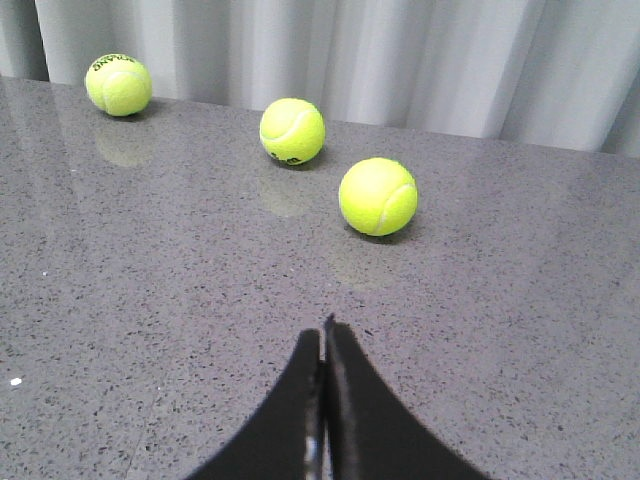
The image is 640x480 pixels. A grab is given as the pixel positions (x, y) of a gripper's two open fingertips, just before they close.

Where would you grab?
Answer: [[325, 199], [428, 201]]

